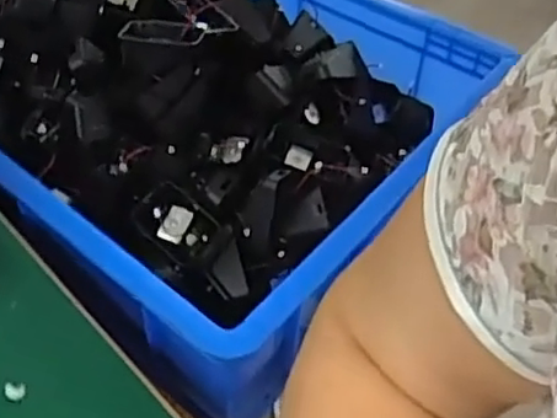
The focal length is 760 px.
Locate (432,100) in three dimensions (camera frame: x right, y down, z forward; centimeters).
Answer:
(14.2, -10.4, 73.4)

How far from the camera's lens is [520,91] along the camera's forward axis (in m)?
0.247

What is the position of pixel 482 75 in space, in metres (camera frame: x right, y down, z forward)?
(0.176, -0.118, 0.683)

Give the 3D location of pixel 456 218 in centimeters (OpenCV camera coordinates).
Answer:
(5.9, 0.2, 27.0)

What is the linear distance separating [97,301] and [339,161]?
229 millimetres

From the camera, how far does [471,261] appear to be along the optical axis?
0.263 m

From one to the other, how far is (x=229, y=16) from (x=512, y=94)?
0.478m

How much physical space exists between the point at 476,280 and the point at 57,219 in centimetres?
35.9

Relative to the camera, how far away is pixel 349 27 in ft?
2.452

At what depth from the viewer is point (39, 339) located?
43.4cm

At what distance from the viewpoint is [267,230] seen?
0.605m

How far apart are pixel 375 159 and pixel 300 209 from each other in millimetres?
128

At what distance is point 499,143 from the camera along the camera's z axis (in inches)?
9.96

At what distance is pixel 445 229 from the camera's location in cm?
27.5

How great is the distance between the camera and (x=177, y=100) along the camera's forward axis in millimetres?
632

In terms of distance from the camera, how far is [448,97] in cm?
72.0

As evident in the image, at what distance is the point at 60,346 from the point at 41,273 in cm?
5.4
